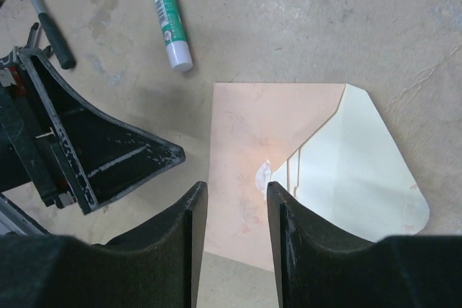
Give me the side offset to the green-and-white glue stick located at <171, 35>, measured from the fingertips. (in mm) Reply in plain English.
59 millimetres to the left or so.

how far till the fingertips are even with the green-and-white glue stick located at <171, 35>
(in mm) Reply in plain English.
167 millimetres ahead.

